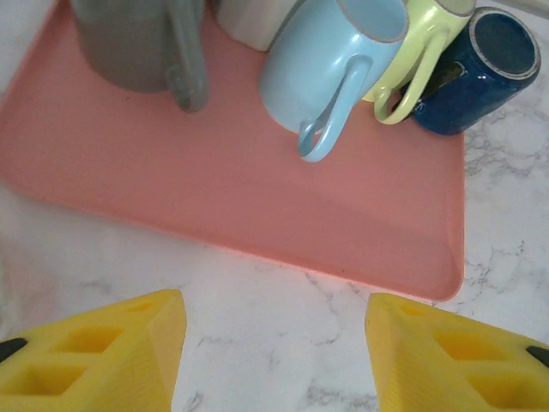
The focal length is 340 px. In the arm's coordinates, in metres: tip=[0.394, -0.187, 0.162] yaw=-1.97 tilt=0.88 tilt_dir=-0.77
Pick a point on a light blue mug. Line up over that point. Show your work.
Light blue mug: pixel (336, 46)
Where the gripper would land: (188, 304)
Offset right in the picture ≈ 0.062 m
Offset up in the picture ≈ 0.156 m
Picture right, in the arm's axes = (cos(yaw), sin(yaw)) = (cos(-1.97), sin(-1.97)) = (-0.389, -0.921)
Picture up, in the arm's axes = (-sin(yaw), cos(yaw)) = (0.921, -0.389)
Move = offset right × picture right + offset up × picture up = 0.062 × (-0.389, -0.921) + 0.156 × (0.921, -0.389) = (0.120, -0.118) m
New position = tip + move = (0.394, -0.187) + (0.120, -0.118) = (0.514, -0.305) m
Distance to move = √(0.120² + (-0.118)²) = 0.168 m
Lined up before the move (within 0.02 m)? 0.168 ≥ 0.02, so no
